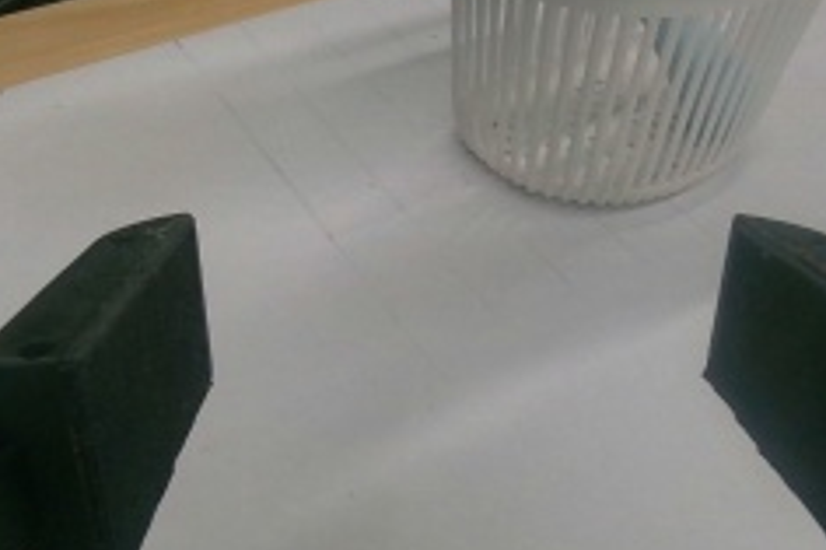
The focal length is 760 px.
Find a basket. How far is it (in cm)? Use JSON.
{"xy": [642, 43], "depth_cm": 22.9}
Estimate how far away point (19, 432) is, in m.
0.07
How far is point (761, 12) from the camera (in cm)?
23.2
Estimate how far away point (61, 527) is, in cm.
7.7
